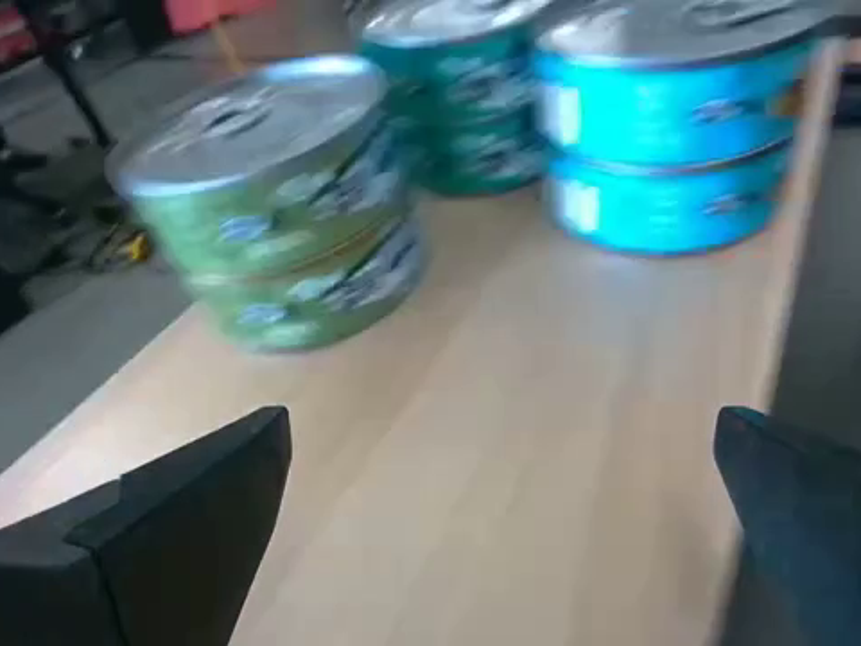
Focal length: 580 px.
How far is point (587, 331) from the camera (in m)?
0.169
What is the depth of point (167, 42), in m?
4.179
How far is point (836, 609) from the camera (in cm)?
7.8
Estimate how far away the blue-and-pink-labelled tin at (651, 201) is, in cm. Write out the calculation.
Actual size ≈ 7.4 cm
Edges: (550, 207), (781, 195)
Apparent size = sqrt((781 - 550)^2 + (207 - 195)^2) = 231 px
Distance from the camera = focal length * actual size / apparent size = 580 * 7.4 / 231 = 18.6 cm
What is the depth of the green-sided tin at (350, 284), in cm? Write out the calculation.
Actual size ≈ 7.1 cm
Edges: (219, 323), (424, 263)
Apparent size = sqrt((424 - 219)^2 + (323 - 263)^2) = 214 px
Distance from the camera = focal length * actual size / apparent size = 580 * 7.1 / 214 = 19.2 cm
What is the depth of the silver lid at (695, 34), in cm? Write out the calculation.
Actual size ≈ 7.3 cm
Edges: (544, 34), (809, 34)
Apparent size = 809 - 544 = 265 px
Distance from the camera = focal length * actual size / apparent size = 580 * 7.3 / 265 = 16.0 cm
